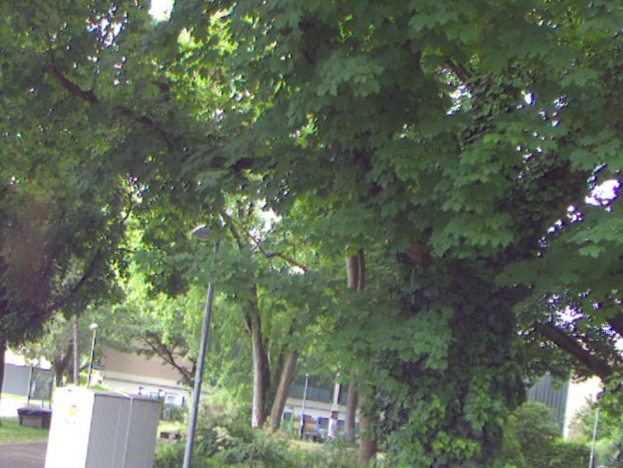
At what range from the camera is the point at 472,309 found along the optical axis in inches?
345

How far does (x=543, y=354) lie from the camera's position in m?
33.5

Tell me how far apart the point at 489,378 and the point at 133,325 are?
170 feet

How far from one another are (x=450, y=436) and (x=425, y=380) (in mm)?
563

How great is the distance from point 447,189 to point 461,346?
2.43 m

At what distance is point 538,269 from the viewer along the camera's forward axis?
7.65 meters

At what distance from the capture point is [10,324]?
25.2 metres

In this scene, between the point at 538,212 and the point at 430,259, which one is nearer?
the point at 430,259

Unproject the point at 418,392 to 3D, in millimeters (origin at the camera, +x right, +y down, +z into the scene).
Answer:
(987, 1444, 8951)

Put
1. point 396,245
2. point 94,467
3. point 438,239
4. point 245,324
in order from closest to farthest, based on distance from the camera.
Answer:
point 438,239 < point 396,245 < point 94,467 < point 245,324

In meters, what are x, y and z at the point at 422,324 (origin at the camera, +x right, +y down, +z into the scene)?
(0.93, 0.76, 8.24)

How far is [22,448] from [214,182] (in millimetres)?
13173

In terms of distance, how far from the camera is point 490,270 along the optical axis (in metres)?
8.85

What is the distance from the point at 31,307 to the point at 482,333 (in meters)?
19.6

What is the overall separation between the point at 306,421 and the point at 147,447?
169 ft

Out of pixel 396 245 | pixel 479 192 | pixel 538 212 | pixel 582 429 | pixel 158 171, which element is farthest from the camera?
pixel 582 429

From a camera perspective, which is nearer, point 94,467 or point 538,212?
point 94,467

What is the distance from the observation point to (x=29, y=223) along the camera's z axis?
1016 inches

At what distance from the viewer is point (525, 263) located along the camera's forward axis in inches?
346

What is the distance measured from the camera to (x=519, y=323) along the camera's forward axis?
30.7 ft

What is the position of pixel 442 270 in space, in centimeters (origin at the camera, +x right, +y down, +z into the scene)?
(109, 32, 829)

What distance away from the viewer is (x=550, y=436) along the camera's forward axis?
147 feet

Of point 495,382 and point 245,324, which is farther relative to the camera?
point 245,324
